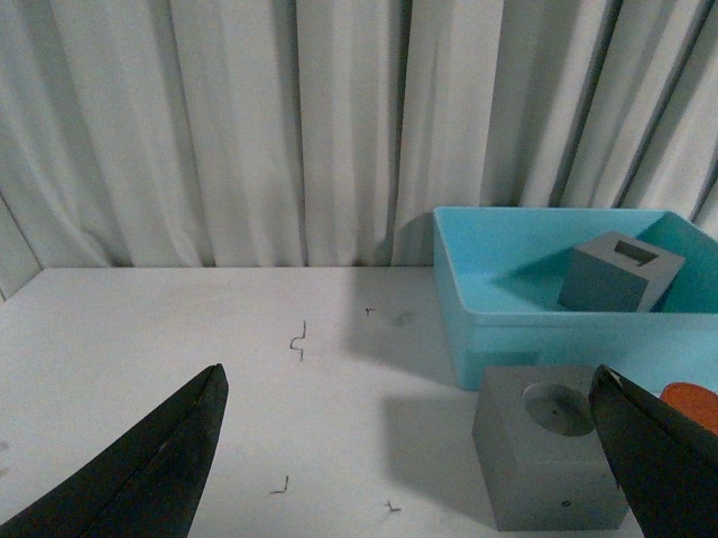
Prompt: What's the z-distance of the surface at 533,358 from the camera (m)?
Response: 0.42 m.

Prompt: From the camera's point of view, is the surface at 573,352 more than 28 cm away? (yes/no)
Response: Yes.

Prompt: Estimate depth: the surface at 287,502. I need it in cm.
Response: 35 cm.

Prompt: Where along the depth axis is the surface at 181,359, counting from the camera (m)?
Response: 0.49 m.

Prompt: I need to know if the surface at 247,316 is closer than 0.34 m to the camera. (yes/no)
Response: No.

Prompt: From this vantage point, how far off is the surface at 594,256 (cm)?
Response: 51 cm.

